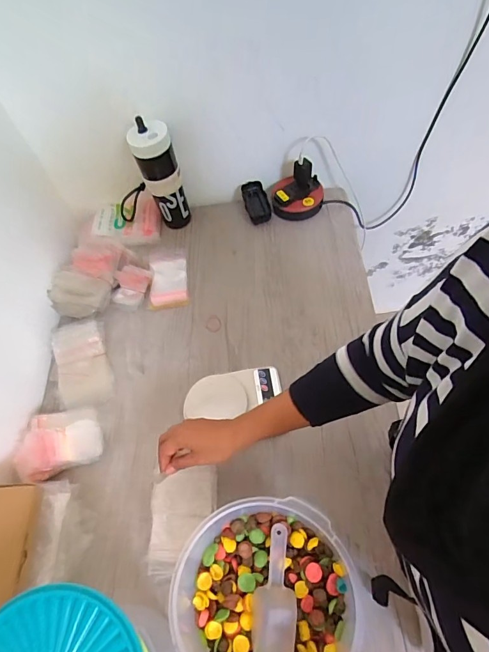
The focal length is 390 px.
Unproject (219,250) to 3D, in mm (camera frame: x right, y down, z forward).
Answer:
(-57, -170, 908)

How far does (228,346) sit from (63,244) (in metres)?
0.559

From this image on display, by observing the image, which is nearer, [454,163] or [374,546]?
[374,546]

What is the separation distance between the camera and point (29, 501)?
1.881 ft

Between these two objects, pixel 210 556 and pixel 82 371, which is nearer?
pixel 210 556

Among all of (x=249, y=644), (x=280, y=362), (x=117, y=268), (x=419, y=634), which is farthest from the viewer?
(x=117, y=268)

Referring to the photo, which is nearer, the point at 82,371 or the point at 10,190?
the point at 82,371

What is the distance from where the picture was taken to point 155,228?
0.967m

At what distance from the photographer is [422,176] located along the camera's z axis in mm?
1047

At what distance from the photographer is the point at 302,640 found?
17.14 inches

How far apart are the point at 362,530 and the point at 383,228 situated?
849mm

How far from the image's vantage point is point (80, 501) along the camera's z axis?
0.656 meters

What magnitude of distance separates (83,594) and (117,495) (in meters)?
0.245

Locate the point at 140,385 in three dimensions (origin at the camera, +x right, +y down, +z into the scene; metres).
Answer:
(-0.204, 0.118, 0.761)

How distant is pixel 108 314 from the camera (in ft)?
2.803

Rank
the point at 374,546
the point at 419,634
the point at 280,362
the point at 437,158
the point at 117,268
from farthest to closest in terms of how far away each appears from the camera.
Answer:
the point at 437,158, the point at 117,268, the point at 280,362, the point at 374,546, the point at 419,634

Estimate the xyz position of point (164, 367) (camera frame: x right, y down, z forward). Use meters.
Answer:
(-0.161, 0.086, 0.783)

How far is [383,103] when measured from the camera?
2.901 ft

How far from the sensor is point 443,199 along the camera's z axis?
3.620ft

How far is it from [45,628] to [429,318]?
0.516m

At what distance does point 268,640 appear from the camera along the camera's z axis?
0.428 meters

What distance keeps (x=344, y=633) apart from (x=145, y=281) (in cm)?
72.3

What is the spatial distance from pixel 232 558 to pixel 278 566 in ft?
0.197
